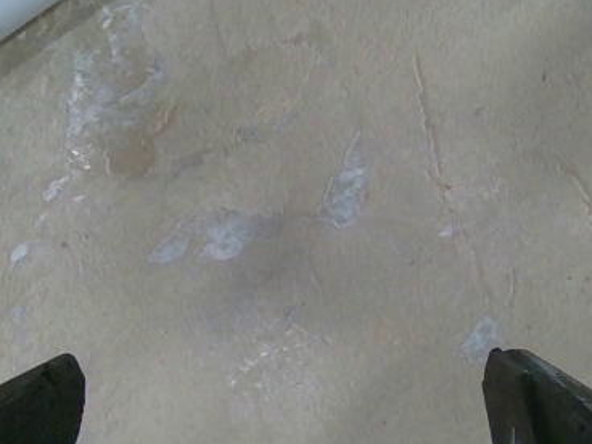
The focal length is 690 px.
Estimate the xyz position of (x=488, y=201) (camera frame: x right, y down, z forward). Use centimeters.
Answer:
(5.9, -0.6, 21.1)

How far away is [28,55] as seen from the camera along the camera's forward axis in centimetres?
19.0

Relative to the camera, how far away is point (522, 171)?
0.687 feet

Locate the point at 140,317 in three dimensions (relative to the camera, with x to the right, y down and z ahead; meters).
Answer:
(-0.047, 0.029, 0.212)

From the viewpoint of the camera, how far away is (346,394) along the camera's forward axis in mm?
225

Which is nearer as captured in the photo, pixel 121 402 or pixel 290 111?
pixel 290 111

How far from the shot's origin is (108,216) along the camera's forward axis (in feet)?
0.67

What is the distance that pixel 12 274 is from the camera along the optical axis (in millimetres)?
205

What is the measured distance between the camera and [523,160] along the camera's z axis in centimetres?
20.9

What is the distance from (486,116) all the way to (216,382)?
4.61 inches

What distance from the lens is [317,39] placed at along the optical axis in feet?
0.64

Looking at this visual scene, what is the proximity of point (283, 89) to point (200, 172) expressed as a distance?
34mm

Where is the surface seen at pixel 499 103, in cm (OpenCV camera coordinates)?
(6.0, -3.5, 20.3)

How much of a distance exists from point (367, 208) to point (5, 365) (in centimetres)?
12.0

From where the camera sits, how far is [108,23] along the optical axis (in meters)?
0.19

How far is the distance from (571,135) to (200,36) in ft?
0.37

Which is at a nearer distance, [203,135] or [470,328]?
[203,135]

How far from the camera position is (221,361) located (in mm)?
218

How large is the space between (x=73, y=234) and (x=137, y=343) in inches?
1.53

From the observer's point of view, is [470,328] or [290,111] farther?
[470,328]

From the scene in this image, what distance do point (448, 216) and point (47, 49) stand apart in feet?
0.41
